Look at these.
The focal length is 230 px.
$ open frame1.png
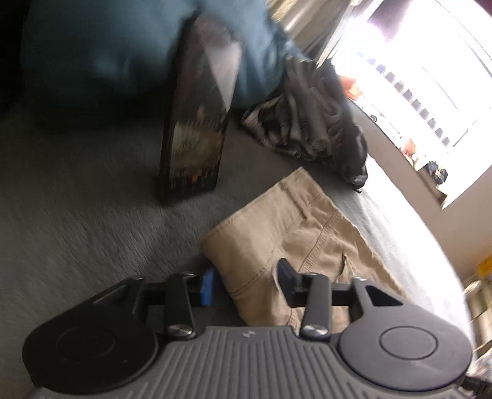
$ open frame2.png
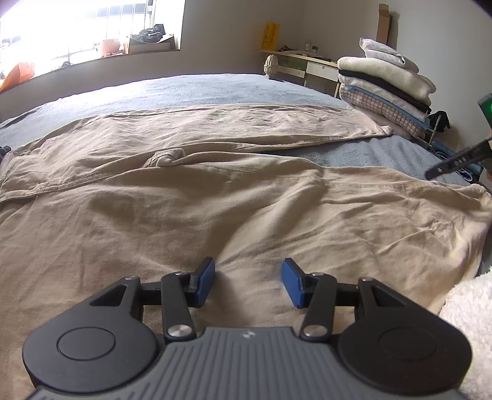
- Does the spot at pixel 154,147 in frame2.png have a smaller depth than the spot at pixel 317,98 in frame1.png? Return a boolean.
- true
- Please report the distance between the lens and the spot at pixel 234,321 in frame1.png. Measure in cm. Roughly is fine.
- approximately 14 centimetres
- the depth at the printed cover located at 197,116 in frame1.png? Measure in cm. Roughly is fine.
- approximately 16 centimetres
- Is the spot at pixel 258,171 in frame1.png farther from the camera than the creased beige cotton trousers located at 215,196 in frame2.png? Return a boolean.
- true
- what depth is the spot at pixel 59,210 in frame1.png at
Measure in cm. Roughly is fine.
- approximately 12 centimetres
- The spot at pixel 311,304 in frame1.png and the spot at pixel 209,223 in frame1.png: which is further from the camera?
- the spot at pixel 209,223 in frame1.png
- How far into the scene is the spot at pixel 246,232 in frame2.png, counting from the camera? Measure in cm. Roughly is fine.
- approximately 18 centimetres
